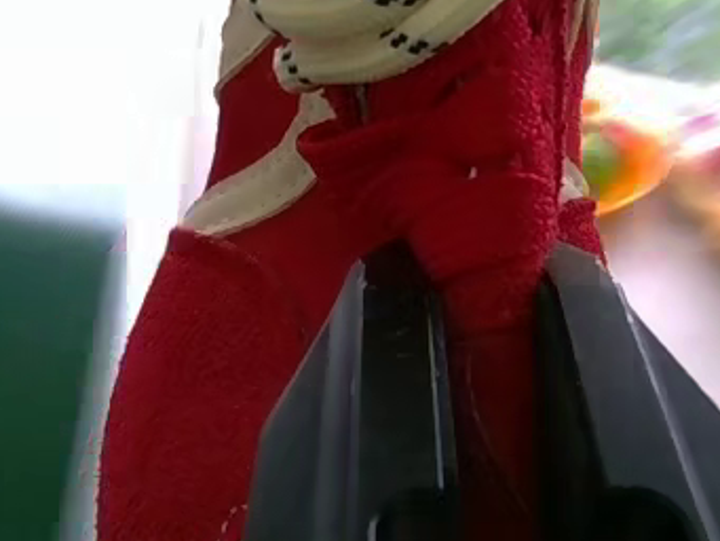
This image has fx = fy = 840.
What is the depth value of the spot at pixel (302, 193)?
10.1 cm
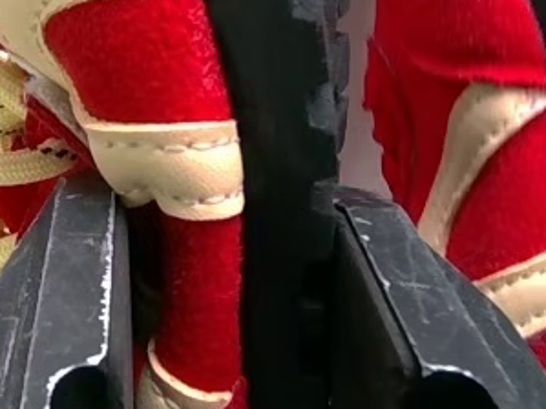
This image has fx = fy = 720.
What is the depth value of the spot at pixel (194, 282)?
7.7 cm
